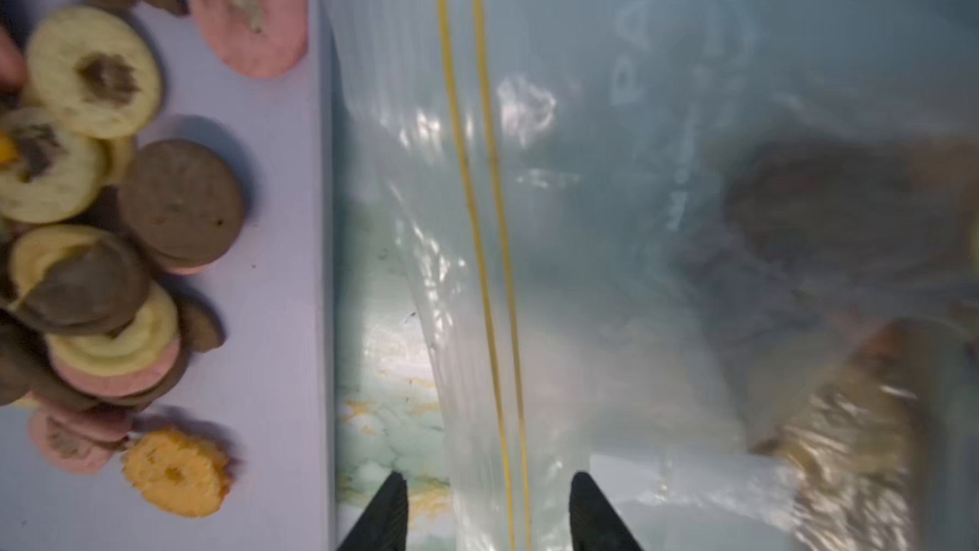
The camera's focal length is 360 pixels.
### What is the depth value of the lavender tray near 274,306?
(A) 0.215 meters
(B) 0.128 meters
(B) 0.128 meters

### Which side would I find the lavender tray near 274,306 on relative to my fingers, left or right?
(A) right
(B) left
(B) left

